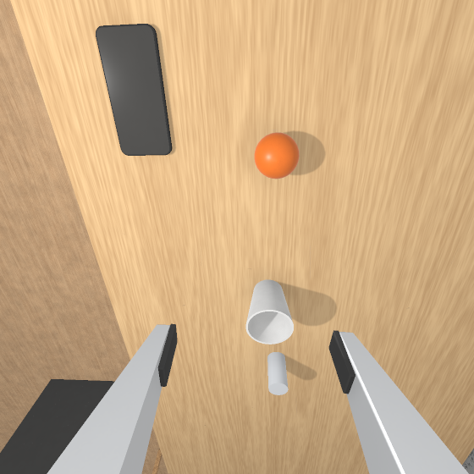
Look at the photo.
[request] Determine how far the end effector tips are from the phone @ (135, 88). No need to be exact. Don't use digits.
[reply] Three hundred forty-four millimetres.
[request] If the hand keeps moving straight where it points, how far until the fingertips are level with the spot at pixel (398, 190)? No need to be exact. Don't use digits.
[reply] Two hundred ninety-three millimetres.
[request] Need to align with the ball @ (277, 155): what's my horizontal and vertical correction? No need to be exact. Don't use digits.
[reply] Thirty-five millimetres to the right, twenty-three millimetres up.
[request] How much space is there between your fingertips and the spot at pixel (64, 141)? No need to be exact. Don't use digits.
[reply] Four hundred five millimetres.
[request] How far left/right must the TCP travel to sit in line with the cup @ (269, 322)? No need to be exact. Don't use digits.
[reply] Forty-two millimetres to the right.
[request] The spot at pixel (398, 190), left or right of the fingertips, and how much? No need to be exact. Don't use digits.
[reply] Two hundred twelve millimetres to the right.
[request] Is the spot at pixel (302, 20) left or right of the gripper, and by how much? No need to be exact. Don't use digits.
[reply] Sixty millimetres to the right.
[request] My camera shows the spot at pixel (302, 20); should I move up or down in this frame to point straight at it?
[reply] Up.
